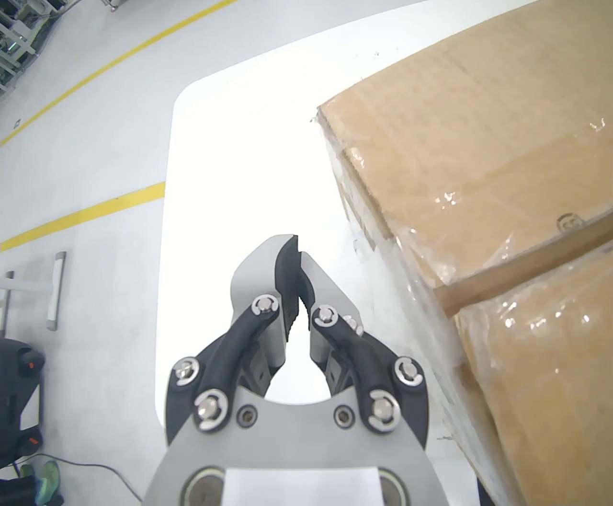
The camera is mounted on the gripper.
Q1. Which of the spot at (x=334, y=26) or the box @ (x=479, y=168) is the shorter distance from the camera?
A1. box @ (x=479, y=168)

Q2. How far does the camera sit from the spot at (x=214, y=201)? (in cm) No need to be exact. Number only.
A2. 34

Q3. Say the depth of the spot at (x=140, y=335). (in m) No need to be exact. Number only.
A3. 1.07

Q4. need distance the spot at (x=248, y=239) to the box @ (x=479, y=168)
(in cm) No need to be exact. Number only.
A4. 26

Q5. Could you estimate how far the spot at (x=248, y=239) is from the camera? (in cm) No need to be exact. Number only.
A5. 31

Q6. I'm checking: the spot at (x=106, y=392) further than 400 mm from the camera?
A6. yes

